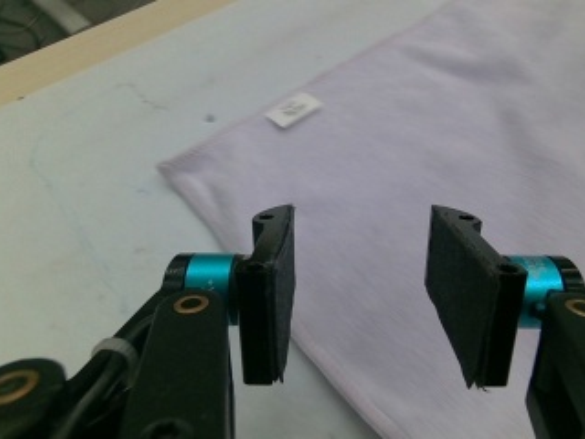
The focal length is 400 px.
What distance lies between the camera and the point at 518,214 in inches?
7.36

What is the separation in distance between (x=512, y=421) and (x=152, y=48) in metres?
0.295

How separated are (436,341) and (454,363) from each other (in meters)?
0.011

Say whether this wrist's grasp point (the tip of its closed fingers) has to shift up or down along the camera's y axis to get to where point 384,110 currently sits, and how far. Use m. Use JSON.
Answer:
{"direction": "up", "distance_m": 0.071}

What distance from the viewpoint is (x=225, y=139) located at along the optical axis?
22.7 centimetres

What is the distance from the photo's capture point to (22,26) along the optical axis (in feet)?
4.627

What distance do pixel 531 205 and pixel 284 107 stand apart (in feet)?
0.478

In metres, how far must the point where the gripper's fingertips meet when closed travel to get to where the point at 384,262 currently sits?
0.074

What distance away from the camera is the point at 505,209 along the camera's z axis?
18.9 centimetres

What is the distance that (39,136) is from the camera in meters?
0.241

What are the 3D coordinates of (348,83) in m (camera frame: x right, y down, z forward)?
(0.035, -0.085, 0.244)

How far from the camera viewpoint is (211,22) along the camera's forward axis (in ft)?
0.945

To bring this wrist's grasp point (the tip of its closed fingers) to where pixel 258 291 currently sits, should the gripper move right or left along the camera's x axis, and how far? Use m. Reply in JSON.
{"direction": "left", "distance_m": 0.025}

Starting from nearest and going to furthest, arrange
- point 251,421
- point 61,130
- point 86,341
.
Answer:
point 251,421
point 86,341
point 61,130

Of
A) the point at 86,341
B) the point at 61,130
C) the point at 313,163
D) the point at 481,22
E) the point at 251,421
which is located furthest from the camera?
the point at 481,22

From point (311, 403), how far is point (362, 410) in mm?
20

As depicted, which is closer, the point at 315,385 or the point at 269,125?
the point at 315,385

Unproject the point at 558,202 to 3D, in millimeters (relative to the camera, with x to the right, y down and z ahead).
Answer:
(134, -9, 188)

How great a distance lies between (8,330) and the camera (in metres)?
0.180

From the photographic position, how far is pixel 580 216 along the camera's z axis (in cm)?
18.3

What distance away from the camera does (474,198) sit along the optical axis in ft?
0.636

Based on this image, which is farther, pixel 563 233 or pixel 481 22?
pixel 481 22

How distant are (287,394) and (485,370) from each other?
0.100 m

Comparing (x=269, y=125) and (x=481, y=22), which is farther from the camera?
(x=481, y=22)

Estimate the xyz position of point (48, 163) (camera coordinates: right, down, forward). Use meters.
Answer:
(-0.134, -0.031, 0.229)

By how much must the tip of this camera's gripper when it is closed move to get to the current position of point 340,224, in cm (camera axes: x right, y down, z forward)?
(0.5, -0.5, 8.0)

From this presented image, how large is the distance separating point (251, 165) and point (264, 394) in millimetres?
114
